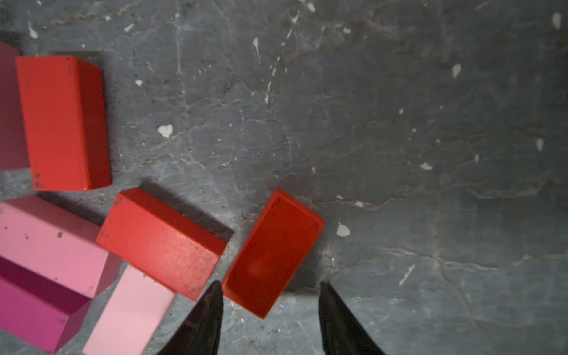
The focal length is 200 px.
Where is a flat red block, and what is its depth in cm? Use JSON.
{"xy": [274, 251], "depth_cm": 10.2}
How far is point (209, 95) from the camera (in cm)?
10.9
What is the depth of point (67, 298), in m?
0.116
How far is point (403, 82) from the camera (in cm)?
10.5
